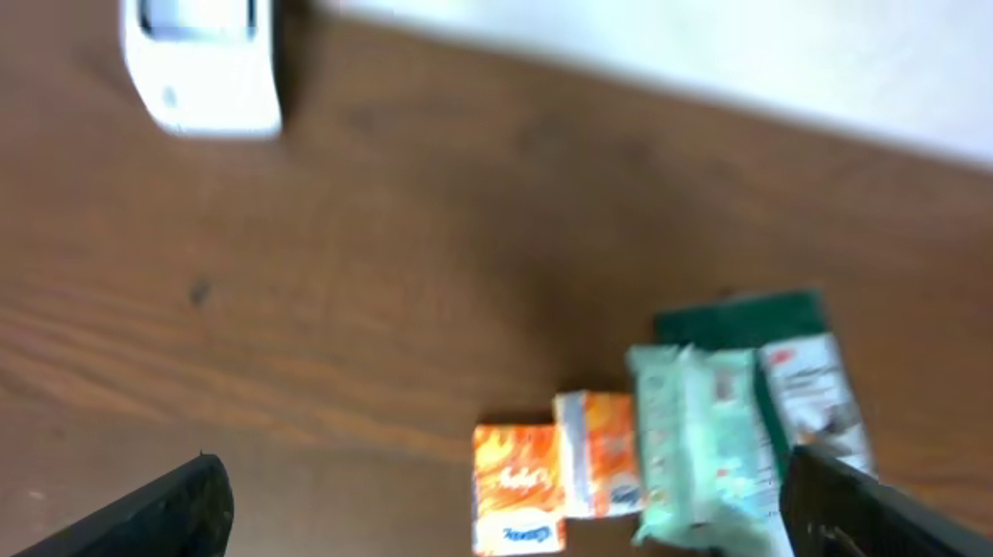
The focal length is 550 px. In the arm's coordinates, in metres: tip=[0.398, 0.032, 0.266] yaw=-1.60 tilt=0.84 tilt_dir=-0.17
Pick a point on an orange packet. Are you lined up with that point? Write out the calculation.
Orange packet: pixel (519, 529)
Going straight down, the gripper lands at: (429, 522)
Offset right in the image ≈ 0.051 m
Offset up in the image ≈ -0.003 m
Image right, in the arm's axes = (cos(yaw), sin(yaw)) = (cos(-1.60), sin(-1.60)) = (-0.029, -1.000)
Image up, in the arm's axes = (-sin(yaw), cos(yaw)) = (1.000, -0.029)
Move = offset right × image right + offset up × image up = 0.051 × (-0.029, -1.000) + (-0.003) × (1.000, -0.029) = (-0.004, -0.051) m
New position = tip + move = (0.398, 0.032) + (-0.004, -0.051) = (0.394, -0.019) m
Length of the move = √((-0.004)² + (-0.051)²) = 0.051 m
Lined up (within 0.02 m)? 0.051 ≥ 0.02, so no
